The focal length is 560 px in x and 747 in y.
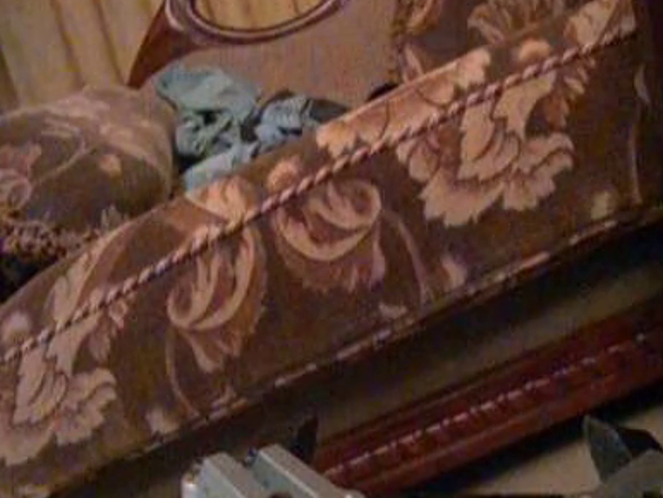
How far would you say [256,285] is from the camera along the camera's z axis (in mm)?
706

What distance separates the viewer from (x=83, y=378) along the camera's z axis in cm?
75.4

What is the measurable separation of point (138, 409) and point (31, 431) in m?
0.140

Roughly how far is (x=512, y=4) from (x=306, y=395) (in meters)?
0.810

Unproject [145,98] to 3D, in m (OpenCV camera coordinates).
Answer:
(-0.442, -0.273, 1.431)

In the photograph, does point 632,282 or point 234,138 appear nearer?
point 632,282

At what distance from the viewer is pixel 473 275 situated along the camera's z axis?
651 mm

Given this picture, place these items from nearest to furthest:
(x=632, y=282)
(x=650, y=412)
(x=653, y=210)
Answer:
(x=653, y=210) < (x=632, y=282) < (x=650, y=412)

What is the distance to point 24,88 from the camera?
8.210 feet

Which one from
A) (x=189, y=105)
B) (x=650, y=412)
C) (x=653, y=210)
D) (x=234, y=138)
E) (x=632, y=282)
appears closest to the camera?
(x=653, y=210)

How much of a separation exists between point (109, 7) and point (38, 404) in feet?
6.422

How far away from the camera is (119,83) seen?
2480mm

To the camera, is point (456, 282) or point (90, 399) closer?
point (456, 282)

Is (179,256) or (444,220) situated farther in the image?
(179,256)

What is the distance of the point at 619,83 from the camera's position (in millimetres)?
615

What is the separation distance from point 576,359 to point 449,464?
212 millimetres

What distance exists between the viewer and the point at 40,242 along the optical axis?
0.886 meters

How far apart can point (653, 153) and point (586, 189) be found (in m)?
0.085

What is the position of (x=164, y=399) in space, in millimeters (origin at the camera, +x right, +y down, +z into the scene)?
(-205, 141, 736)

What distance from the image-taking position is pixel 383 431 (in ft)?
2.620

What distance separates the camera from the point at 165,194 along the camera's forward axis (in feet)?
3.680

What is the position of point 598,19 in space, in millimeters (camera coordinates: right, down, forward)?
(328, -212, 643)

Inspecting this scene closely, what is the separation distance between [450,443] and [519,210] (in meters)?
0.284
